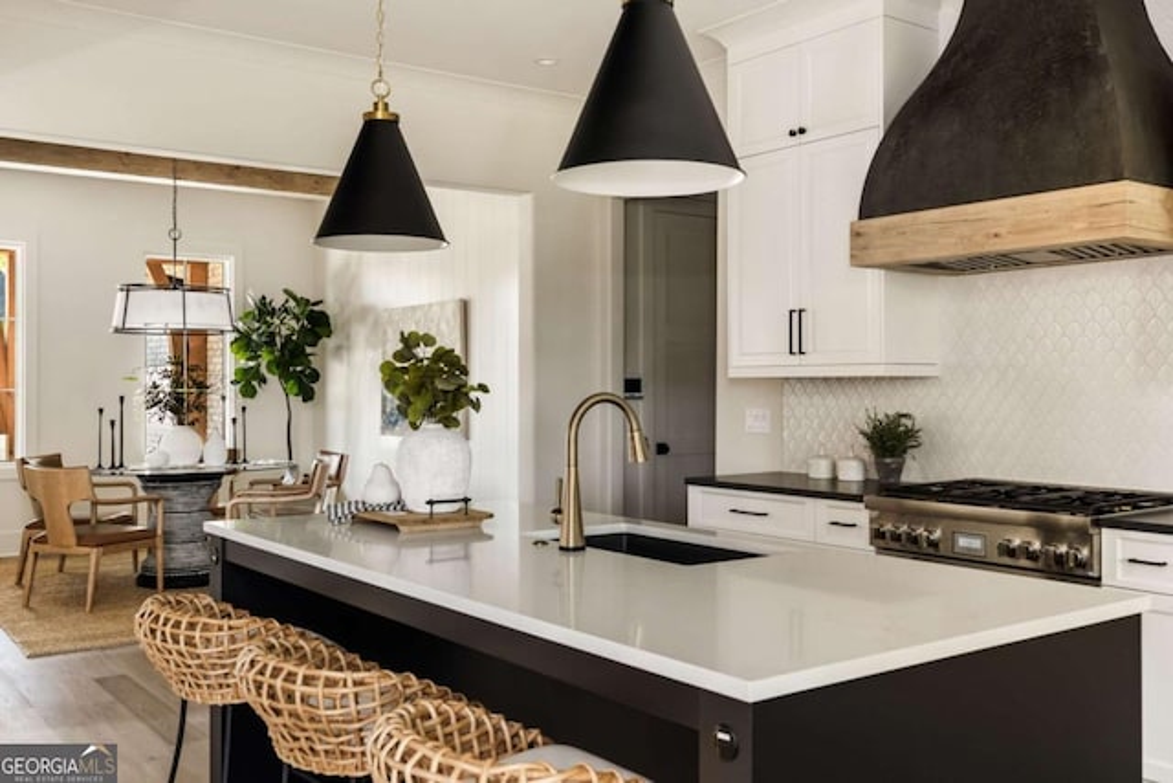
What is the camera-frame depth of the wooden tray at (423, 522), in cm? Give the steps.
Opposite edges: (354, 521), (493, 516)
Physical span parallel to the image plane ≈ 37.3 cm
Apparent span = √((493 − 354)² + (521 − 516)²) = 139 px
Focal length ≈ 1120 px
Depth = focal length × physical span ÷ apparent span = 1120 × 37.3 ÷ 139 = 300.5 cm
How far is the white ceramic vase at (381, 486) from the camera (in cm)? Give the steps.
Opposite edges: (381, 462), (381, 505)
Physical span parallel to the image plane ≈ 12.2 cm
Apparent span = 505 − 462 = 43 px
Depth = focal length × physical span ÷ apparent span = 1120 × 12.2 ÷ 43 = 317.8 cm
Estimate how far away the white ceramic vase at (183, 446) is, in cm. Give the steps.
Opposite edges: (158, 446), (203, 446)
Physical span parallel to the image plane ≈ 29.0 cm
Apparent span = 203 − 158 = 45 px
Depth = focal length × physical span ÷ apparent span = 1120 × 29.0 ÷ 45 = 721.8 cm
